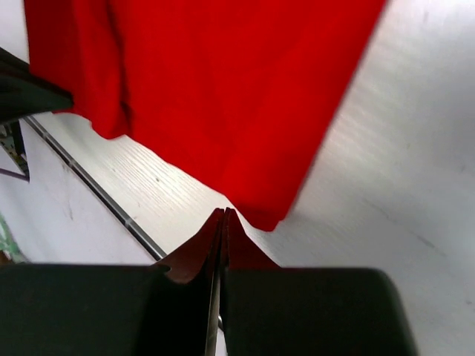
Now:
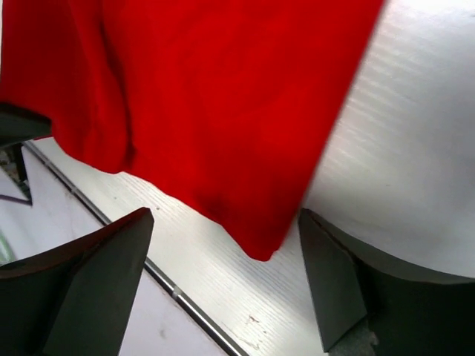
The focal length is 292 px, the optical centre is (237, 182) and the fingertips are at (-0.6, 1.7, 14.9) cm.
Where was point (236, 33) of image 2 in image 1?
out of view
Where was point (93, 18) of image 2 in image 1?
out of view
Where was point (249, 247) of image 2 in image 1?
[253, 218]
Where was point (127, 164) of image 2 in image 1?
[127, 129]
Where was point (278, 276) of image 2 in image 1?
[282, 250]
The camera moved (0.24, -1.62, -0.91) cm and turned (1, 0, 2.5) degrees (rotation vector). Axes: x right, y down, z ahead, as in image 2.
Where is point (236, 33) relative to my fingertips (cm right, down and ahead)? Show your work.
Match in image 1: out of view, so can't triangulate
Estimated depth ≈ 13.2 cm
Right of the camera = (x - centre x) × depth / focal length = (236 - 237) × 13.2 / 292 = 0.0 cm
Down from the camera = (y - centre y) × depth / focal length = (33 - 182) × 13.2 / 292 = -6.7 cm
Offset = (right, down, depth) - fingertips = (0.0, -6.7, 13.2) - (-0.6, 1.7, 14.9) = (0.6, -8.4, -1.7) cm
If I closed now, would that point be between the fingertips? no
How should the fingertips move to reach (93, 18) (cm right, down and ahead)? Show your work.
Match in image 1: out of view, so can't triangulate
Estimated depth ≈ 17.4 cm
Right of the camera ≈ -8.7 cm
Down from the camera ≈ -9.9 cm
Offset = (right, down, depth) - fingertips = (-8.7, -9.9, 17.4) - (-0.6, 1.7, 14.9) = (-8.1, -11.6, 2.5) cm
If I closed now, would that point be between the fingertips? no
